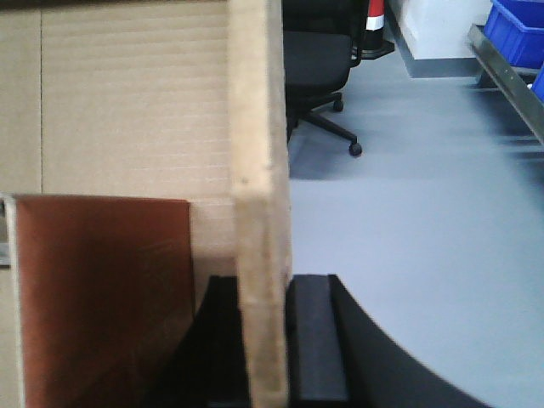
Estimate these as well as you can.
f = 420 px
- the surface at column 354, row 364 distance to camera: 7 centimetres.
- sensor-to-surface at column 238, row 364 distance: 8 centimetres.
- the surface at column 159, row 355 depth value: 21 centimetres.
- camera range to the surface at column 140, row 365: 19 centimetres.
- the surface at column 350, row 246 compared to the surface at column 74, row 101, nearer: The surface at column 74, row 101.
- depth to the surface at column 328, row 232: 112 centimetres.
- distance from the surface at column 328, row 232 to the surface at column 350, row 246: 7 centimetres.
